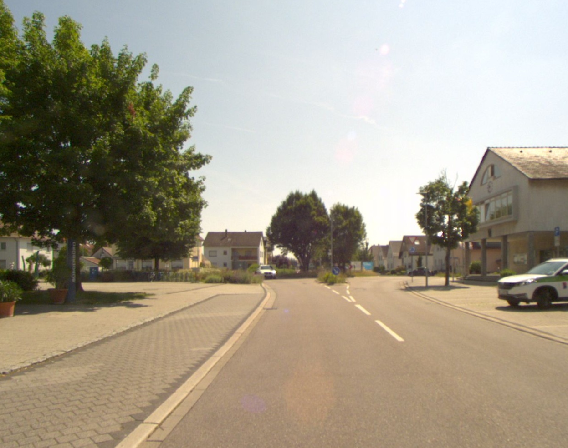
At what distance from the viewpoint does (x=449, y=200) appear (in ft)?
95.2

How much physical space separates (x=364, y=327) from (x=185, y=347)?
4.47 metres

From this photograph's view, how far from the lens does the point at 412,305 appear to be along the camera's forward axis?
1549cm

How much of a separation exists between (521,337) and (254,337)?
240 inches

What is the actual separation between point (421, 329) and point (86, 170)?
11.6 m

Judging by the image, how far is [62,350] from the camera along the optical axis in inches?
294

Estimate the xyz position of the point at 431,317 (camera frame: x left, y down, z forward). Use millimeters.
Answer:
(-4504, 2854, 12180)

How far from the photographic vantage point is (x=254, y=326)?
36.4 feet

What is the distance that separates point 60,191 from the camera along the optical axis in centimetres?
1503

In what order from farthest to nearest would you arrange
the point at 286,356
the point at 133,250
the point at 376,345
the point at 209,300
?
the point at 133,250 → the point at 209,300 → the point at 376,345 → the point at 286,356

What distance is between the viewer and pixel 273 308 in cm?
1572

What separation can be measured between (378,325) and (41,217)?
11.1 metres

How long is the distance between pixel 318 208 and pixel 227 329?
41.2 m

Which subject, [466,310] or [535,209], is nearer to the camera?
[466,310]

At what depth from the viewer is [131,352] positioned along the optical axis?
25.1ft

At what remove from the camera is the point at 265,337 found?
368 inches

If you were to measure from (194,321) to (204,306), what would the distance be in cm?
379

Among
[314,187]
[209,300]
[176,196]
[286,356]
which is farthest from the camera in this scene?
[314,187]

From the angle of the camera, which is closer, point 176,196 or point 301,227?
point 176,196

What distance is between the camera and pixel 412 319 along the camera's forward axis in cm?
1170

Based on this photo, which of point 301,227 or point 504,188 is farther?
point 301,227

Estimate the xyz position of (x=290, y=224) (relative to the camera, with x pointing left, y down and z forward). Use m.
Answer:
(-0.86, 0.13, 50.05)

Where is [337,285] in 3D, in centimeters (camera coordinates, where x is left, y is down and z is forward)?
(-364, 419, 2747)
